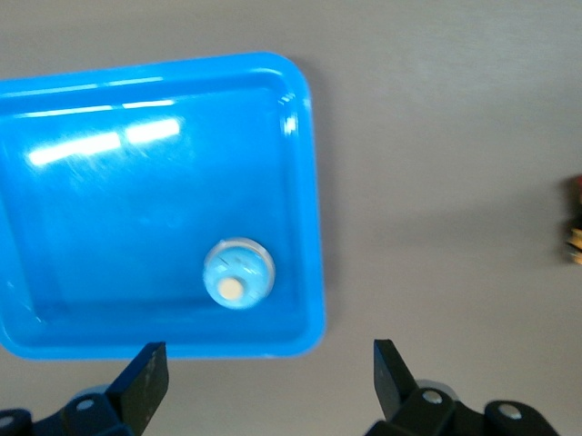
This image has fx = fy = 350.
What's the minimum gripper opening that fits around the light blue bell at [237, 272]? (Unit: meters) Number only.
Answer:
0.064
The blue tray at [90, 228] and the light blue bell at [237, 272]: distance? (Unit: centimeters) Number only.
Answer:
15.9
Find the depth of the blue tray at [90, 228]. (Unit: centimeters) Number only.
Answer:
33.9
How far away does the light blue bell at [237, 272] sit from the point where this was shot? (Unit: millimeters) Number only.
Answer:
298
